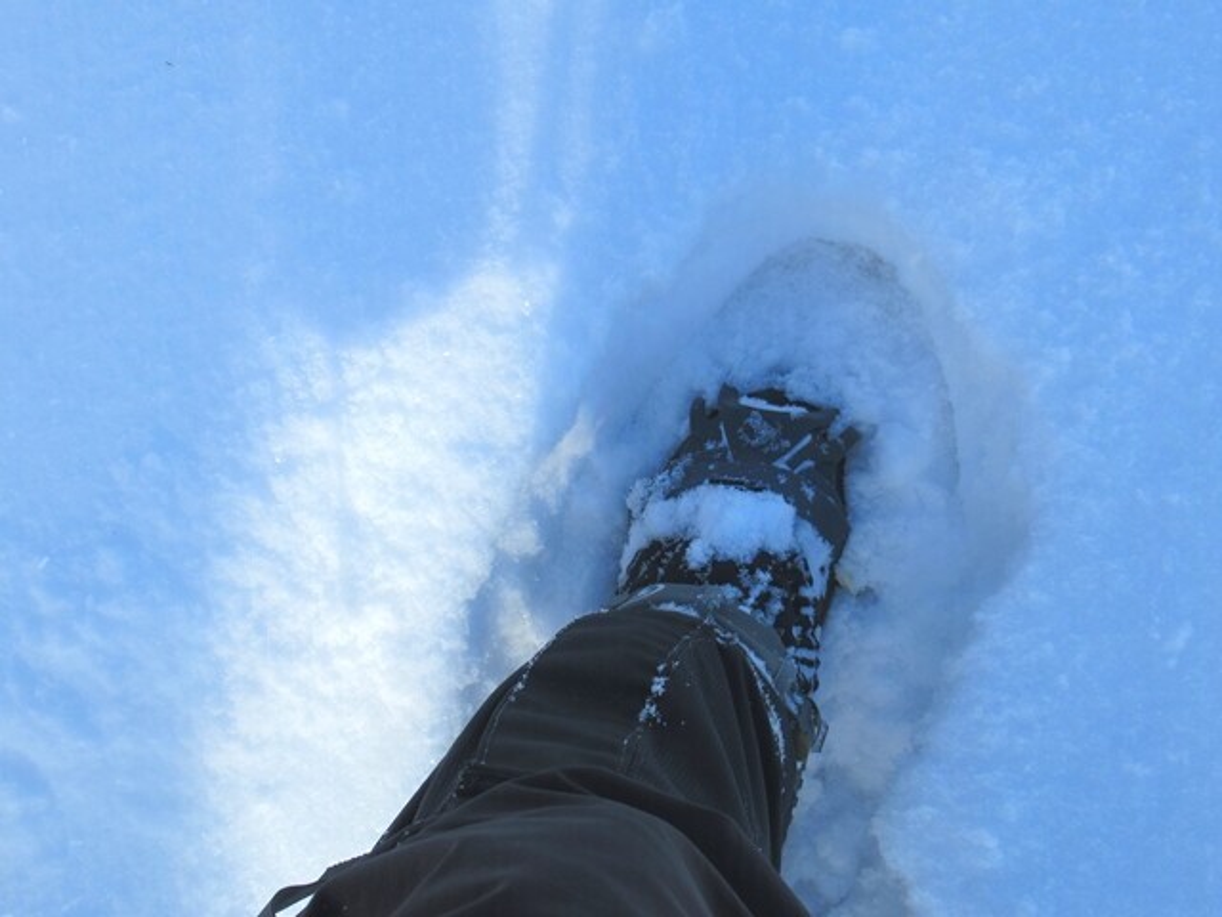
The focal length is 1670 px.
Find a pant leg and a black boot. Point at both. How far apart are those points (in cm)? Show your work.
Pant leg: pixel (638, 723), depth ≈ 78.8 cm
Black boot: pixel (764, 467), depth ≈ 104.7 cm
Gap in the image plane ≈ 14.5 cm
Depth gap = 104.7 - 78.8 = 25.9 cm
Straight-line distance = sqrt(gap in the image plane^2 + depth gap^2) = sqrt(14.5^2 + 25.9^2) = 29.7 cm
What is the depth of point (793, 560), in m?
1.015
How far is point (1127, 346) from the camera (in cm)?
91.5
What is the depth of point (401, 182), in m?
0.963
